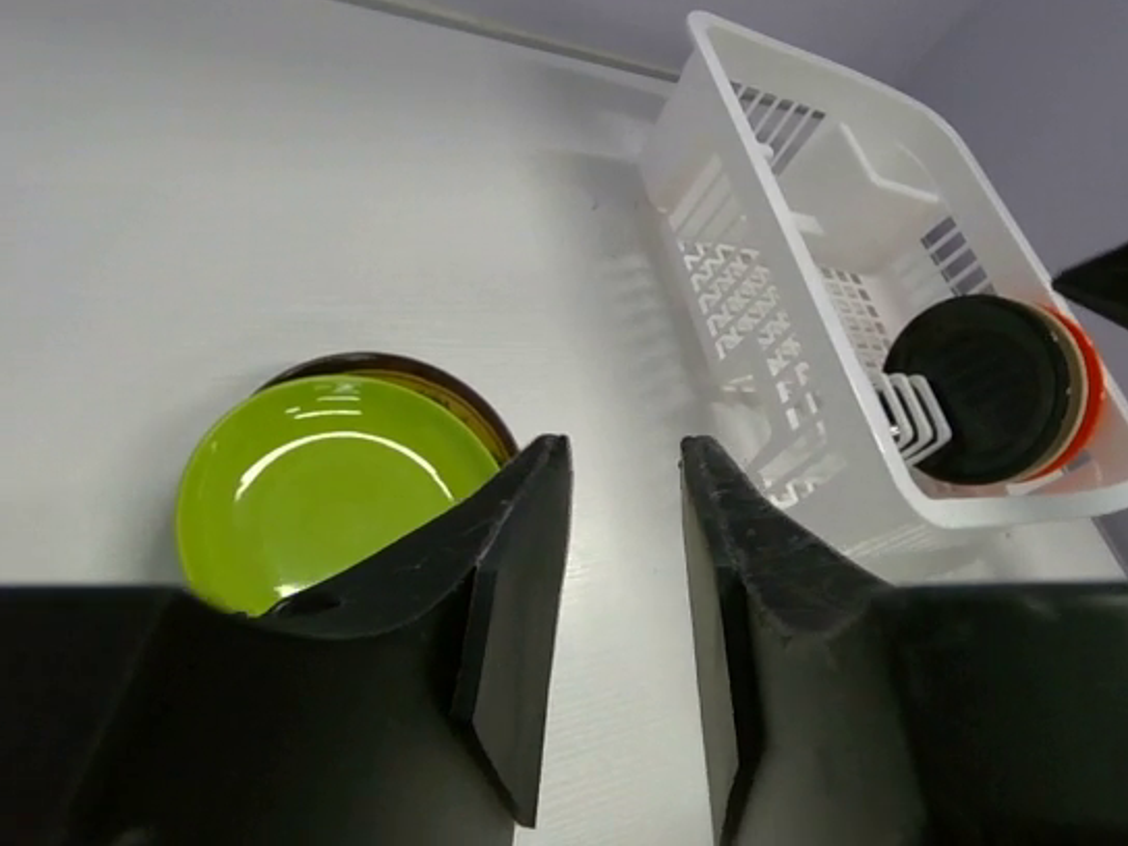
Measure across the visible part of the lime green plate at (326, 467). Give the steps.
Physical span ≈ 12.9 cm
Edge pixels: (179, 548), (437, 405)
Span in pixels = √((437 - 179)² + (548 - 405)²) = 295 px
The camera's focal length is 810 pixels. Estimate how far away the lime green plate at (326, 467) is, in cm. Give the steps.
Distance = focal length · physical span / span in pixels = 810 · 12.9 / 295 = 35.4 cm
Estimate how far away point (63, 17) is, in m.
0.48
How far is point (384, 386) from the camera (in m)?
0.40
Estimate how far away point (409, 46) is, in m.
0.63
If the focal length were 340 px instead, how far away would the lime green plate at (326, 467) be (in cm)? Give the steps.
Distance = focal length · physical span / span in pixels = 340 · 12.9 / 295 = 14.9 cm
